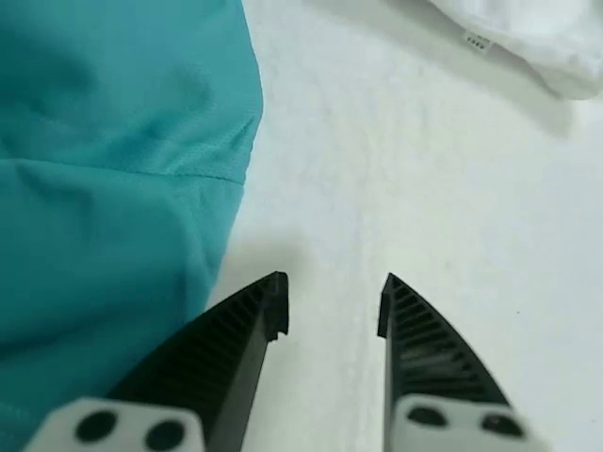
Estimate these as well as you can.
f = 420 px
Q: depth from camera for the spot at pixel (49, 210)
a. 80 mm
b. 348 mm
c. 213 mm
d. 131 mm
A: d.
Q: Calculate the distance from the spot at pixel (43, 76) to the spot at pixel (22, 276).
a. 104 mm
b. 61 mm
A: b.
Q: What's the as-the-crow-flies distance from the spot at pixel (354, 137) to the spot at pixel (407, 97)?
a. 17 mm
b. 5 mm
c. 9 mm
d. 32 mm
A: d.
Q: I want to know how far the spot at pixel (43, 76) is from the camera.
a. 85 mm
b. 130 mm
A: b.
